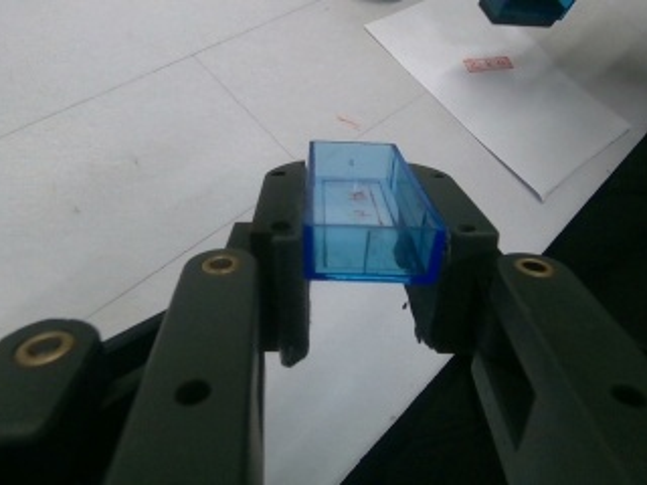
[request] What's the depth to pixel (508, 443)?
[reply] Approx. 7.1 cm.
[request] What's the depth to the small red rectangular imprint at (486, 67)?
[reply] Approx. 28.0 cm.
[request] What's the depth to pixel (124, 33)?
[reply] Approx. 23.0 cm.
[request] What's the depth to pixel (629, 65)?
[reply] Approx. 31.4 cm.
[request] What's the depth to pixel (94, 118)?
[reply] Approx. 20.4 cm.
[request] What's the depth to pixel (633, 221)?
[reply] Approx. 25.7 cm.
